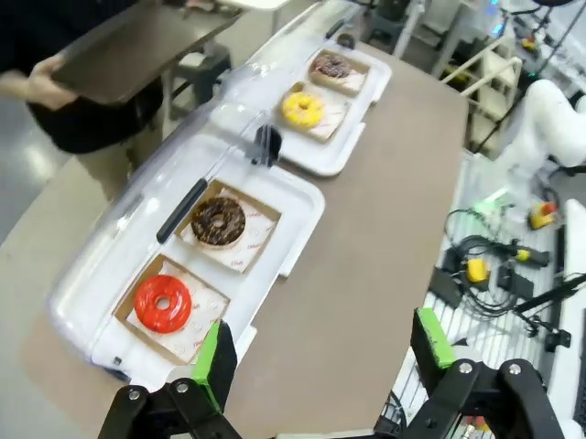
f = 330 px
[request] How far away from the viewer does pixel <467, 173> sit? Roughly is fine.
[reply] Along the camera's viewing axis, pixel <467, 173> is 94 centimetres out.
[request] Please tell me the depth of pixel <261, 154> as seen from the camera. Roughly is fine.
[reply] In camera coordinates, pixel <261, 154> has a depth of 58 centimetres.
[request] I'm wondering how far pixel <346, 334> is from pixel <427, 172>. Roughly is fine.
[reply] The vector from pixel <427, 172> to pixel <346, 334> has a length of 42 centimetres.
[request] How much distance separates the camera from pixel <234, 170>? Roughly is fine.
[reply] The range from the camera to pixel <234, 170> is 63 centimetres.
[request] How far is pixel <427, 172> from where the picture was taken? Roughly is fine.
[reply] The range from the camera to pixel <427, 172> is 72 centimetres.
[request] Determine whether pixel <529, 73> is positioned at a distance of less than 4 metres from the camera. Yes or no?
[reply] Yes
